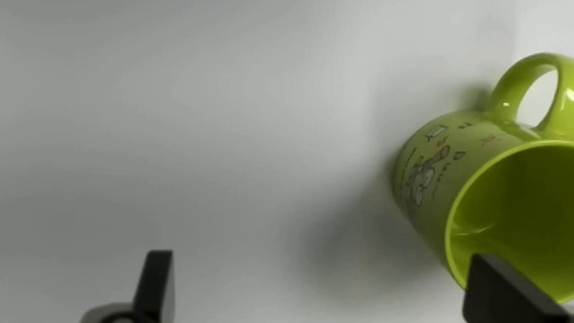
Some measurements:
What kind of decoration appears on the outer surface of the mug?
The outer surface bears a printed cartoon-like design with small dark markings.
Distance of the spot at (30, 58) from the lens? Roughly is fine. Don't use digits.
thirty-two centimetres
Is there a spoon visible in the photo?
No, there is no spoon visible in the photo.
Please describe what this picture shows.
A yellow-green mug lies on its side on a plain, pale surface, with the dark tips of a gripper visible along the lower edge of the image.
